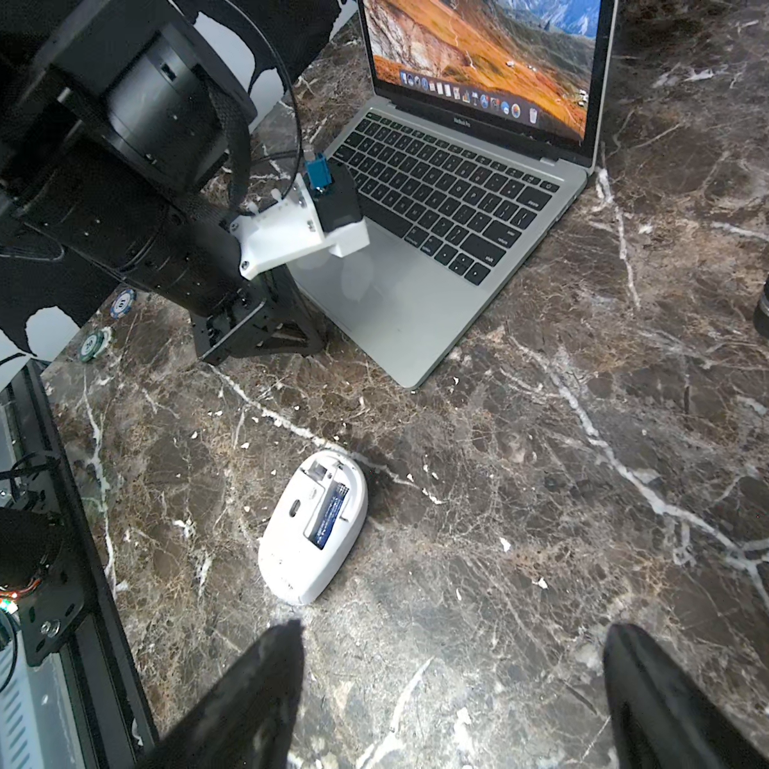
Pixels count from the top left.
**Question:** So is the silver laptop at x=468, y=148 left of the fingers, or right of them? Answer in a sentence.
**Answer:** The side of the gripper that the silver laptop is on is the right.

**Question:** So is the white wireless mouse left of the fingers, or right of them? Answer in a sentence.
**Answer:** The side of the gripper that the white wireless mouse is on is the left.

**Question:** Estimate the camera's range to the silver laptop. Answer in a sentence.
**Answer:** By my estimate, the silver laptop is 0.399 meters from the camera.

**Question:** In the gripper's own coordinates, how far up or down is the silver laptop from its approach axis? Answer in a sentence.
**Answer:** In the tool frame, the up-or-down offset from the tool line to the silver laptop is 0.101 meters up.

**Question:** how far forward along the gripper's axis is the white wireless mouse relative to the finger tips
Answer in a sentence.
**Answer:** Only counting the approach direction, the white wireless mouse is forward of the fingertip plane by 0.157 meters.

